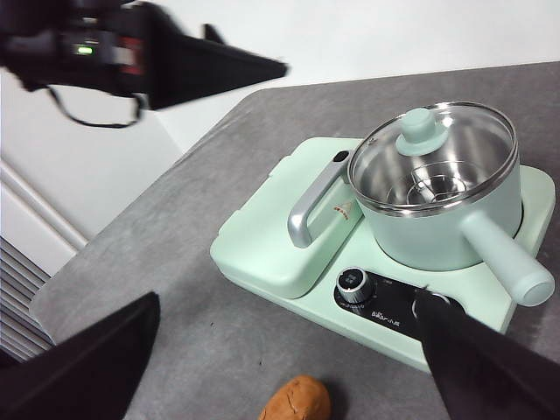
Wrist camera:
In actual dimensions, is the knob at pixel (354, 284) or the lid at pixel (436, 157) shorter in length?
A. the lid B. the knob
B
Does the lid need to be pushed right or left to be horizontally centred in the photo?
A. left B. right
A
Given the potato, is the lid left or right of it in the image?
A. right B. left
A
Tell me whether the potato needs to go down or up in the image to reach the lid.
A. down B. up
B
